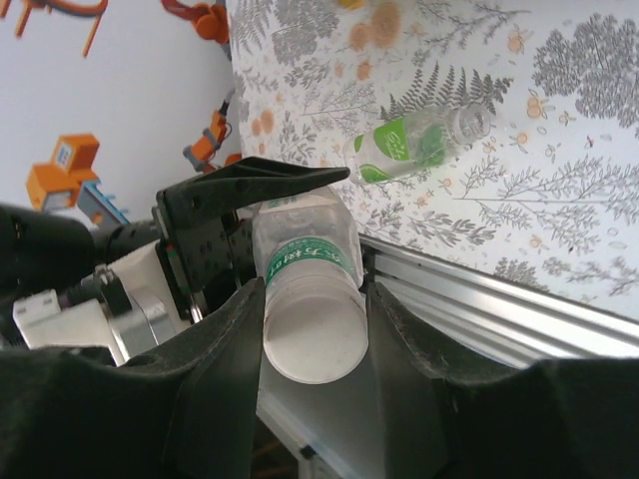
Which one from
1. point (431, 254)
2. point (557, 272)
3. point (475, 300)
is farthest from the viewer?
point (431, 254)

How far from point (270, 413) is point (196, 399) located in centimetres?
99.2

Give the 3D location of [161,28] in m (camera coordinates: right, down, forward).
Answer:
(-0.280, -0.367, 0.680)

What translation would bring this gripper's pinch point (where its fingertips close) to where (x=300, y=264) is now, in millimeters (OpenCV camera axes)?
(-7, -8, 11)

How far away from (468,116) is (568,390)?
1.223ft

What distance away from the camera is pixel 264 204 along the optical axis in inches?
9.44

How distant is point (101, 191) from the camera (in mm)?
674

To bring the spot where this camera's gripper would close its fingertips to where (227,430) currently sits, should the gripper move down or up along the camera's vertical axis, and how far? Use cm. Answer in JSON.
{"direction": "down", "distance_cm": 2.7}

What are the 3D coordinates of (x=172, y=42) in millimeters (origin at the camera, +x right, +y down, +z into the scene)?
(-267, -350, 697)

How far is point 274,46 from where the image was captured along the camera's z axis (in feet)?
1.967

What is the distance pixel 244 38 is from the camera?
2.160 ft

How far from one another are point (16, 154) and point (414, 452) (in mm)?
721

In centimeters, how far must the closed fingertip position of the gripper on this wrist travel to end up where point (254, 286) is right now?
2.6

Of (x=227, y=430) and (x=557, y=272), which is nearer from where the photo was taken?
(x=227, y=430)

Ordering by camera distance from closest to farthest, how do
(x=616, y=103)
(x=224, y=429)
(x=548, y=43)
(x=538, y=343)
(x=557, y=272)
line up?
(x=224, y=429) → (x=616, y=103) → (x=548, y=43) → (x=557, y=272) → (x=538, y=343)

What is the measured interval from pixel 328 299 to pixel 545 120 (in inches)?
11.68

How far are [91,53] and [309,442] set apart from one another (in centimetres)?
83.8

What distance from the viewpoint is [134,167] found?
700mm

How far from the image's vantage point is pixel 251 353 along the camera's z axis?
122 mm

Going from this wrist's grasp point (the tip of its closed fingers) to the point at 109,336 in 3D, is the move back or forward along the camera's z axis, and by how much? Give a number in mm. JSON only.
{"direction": "forward", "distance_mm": 21}

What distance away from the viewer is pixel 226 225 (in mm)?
275

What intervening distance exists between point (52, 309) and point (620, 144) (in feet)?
1.234

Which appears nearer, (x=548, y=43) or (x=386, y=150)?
(x=548, y=43)

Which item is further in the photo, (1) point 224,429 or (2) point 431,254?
(2) point 431,254

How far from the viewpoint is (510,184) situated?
1.205 ft

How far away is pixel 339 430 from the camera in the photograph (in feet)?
2.374

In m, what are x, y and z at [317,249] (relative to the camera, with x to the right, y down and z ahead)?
(-0.002, 0.005, 0.175)
